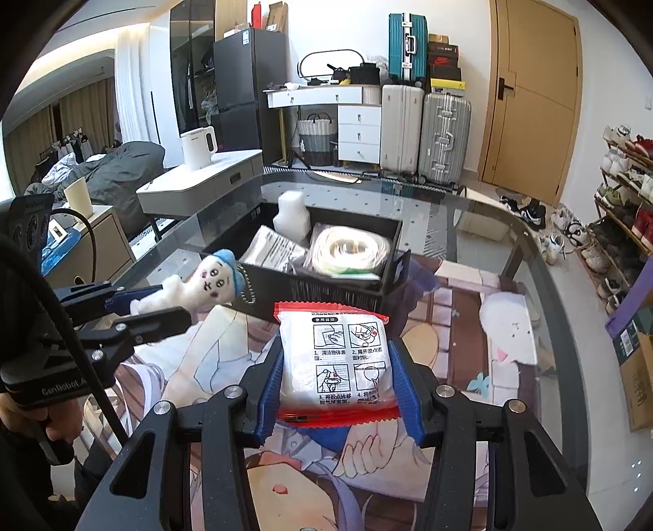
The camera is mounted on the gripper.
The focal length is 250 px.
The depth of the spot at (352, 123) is 164.1 centimeters.
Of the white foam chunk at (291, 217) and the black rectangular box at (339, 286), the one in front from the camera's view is the black rectangular box.
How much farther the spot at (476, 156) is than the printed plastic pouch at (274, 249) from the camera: 155.6 centimeters.
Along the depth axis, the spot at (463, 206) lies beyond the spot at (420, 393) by 42.3 centimeters.
